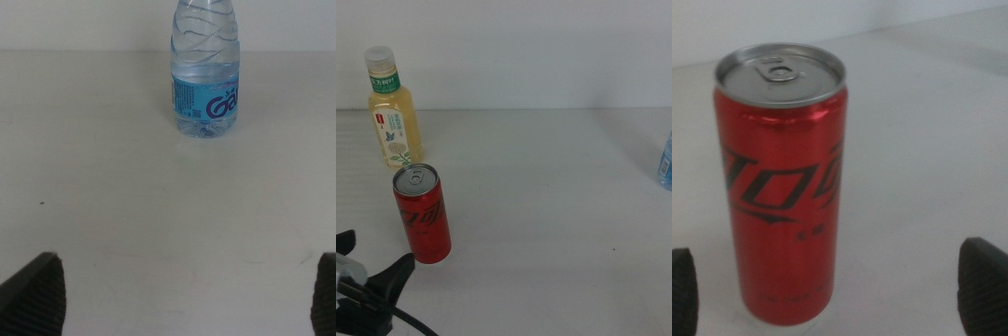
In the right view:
Give me the fingertip distance to the can at (780, 184). (Unit: cm)
6.8 cm

